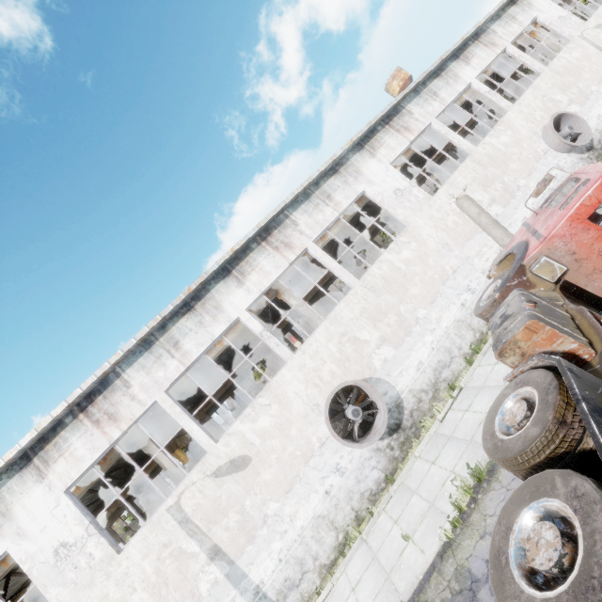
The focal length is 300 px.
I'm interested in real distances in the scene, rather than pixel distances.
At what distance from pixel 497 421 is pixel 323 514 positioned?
846 centimetres

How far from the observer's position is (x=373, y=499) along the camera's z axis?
405 inches

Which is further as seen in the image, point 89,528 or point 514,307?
point 89,528

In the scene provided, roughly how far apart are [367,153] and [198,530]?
16.6m

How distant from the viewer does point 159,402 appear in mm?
10609

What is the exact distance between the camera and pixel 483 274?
43.2ft

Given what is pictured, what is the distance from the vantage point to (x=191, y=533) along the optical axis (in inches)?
377

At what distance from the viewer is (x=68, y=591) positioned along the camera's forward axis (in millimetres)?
8922

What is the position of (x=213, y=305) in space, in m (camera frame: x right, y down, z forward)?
(-3.44, 0.17, 11.77)

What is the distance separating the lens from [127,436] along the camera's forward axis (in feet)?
41.9

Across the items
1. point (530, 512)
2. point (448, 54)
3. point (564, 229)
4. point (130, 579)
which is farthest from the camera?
point (448, 54)

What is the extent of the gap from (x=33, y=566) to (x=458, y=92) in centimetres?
2635

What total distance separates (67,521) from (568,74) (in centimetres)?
3135

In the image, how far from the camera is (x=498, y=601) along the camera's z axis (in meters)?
2.42

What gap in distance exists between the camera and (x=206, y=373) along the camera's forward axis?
23.8m

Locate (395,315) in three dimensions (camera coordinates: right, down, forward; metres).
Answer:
(3.85, 0.59, 12.27)

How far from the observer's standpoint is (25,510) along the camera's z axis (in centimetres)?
940

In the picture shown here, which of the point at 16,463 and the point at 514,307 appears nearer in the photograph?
the point at 514,307

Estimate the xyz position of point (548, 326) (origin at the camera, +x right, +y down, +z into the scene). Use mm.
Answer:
(3355, 350, 4074)

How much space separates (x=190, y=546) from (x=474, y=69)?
2570 centimetres

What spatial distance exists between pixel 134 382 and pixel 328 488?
7.75 metres

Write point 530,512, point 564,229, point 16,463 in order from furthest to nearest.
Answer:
1. point 16,463
2. point 564,229
3. point 530,512

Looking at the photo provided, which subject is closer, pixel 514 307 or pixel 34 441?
pixel 514 307
